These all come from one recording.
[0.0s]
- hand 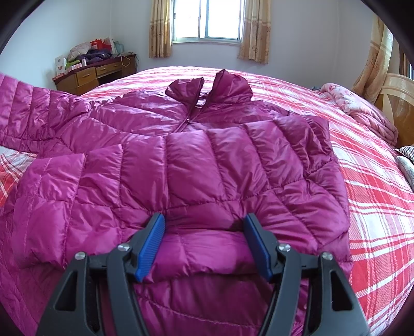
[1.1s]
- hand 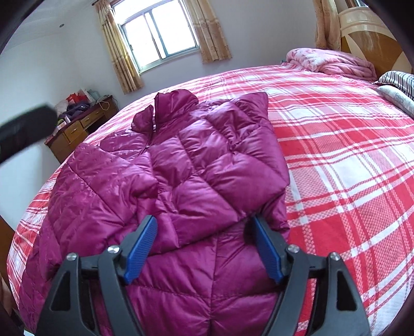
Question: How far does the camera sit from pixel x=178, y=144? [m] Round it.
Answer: 0.20

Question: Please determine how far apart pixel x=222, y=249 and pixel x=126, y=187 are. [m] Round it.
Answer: 0.10

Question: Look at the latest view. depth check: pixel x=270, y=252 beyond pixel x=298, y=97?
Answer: No.

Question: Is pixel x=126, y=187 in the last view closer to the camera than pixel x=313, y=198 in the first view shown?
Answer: No.

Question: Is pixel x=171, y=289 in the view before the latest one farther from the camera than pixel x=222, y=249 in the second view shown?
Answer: No.

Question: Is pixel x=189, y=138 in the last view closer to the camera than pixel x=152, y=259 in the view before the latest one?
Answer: No.

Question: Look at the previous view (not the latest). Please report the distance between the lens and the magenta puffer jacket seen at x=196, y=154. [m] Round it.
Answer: 0.15

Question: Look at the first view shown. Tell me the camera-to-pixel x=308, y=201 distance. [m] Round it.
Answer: 0.12

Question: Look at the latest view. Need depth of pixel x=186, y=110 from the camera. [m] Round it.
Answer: 0.31

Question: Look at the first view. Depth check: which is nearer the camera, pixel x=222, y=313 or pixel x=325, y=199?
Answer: pixel x=222, y=313

